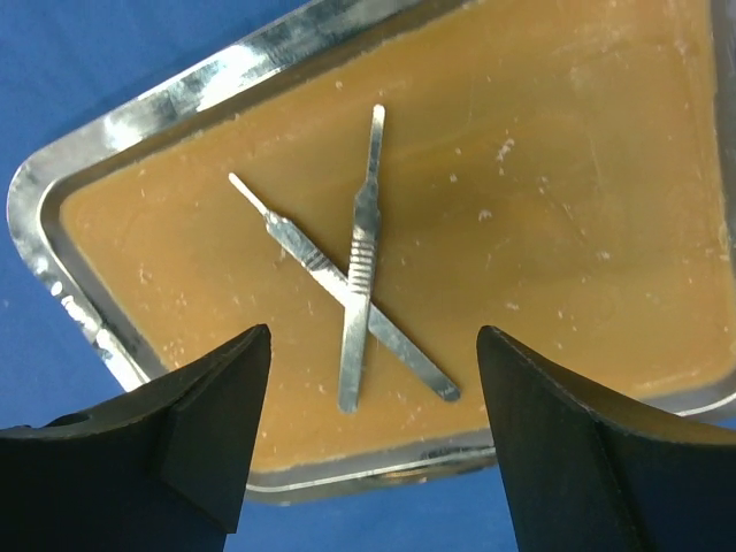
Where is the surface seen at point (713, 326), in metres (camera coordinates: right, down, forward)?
(0.121, 0.015, 0.161)

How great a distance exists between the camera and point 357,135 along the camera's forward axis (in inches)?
5.79

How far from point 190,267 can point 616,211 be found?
0.16 meters

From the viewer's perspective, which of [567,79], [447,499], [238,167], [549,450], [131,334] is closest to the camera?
[549,450]

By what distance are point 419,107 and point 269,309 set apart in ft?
0.32

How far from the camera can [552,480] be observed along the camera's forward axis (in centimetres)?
8.9

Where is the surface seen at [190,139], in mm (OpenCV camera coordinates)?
(-64, -49, 154)

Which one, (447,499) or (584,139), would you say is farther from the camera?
(447,499)

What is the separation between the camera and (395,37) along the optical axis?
13.2 cm

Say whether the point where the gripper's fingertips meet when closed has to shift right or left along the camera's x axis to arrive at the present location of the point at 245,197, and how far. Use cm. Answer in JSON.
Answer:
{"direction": "left", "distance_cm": 4.6}

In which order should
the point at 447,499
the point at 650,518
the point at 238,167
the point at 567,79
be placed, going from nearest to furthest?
the point at 650,518 < the point at 567,79 < the point at 238,167 < the point at 447,499

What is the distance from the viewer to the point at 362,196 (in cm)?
15.6

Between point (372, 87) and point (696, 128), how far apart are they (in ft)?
0.32

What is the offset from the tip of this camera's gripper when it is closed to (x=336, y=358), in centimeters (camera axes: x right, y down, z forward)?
(-1.6, 1.4, 4.1)

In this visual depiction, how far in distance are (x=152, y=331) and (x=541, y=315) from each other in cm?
16.2

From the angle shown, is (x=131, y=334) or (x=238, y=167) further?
(x=131, y=334)

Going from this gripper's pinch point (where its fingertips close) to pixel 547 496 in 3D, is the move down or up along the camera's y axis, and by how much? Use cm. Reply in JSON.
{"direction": "down", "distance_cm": 2.5}

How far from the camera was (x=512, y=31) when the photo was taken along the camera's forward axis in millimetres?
128

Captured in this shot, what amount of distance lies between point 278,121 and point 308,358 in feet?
0.31

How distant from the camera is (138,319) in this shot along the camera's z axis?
0.636ft

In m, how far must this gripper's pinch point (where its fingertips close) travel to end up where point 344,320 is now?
0.03

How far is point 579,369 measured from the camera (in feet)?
0.58

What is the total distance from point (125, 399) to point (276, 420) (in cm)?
13.1

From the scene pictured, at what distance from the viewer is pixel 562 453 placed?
0.275 ft

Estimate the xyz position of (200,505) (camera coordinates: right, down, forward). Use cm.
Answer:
(-3.7, 4.6, 9.3)

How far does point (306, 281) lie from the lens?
0.17 metres

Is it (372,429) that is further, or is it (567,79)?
(372,429)
